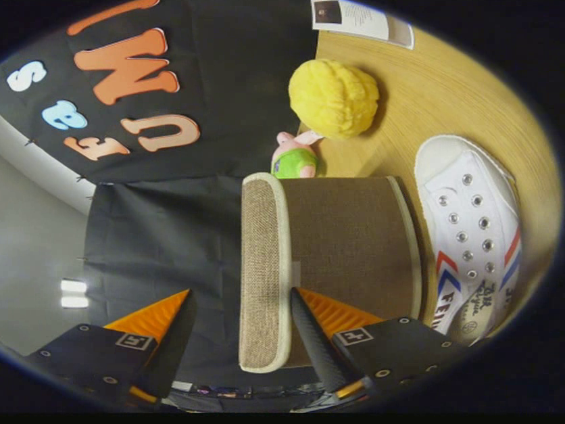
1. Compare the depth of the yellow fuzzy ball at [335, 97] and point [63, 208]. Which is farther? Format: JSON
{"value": "point [63, 208]"}
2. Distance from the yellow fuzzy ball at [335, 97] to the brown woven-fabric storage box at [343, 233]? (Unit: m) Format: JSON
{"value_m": 0.193}
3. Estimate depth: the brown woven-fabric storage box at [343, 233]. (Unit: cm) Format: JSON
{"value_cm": 18.5}
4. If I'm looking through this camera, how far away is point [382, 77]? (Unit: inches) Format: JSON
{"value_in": 8.9}
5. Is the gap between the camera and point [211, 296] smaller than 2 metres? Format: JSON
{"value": true}
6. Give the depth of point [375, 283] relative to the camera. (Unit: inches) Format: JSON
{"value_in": 6.6}
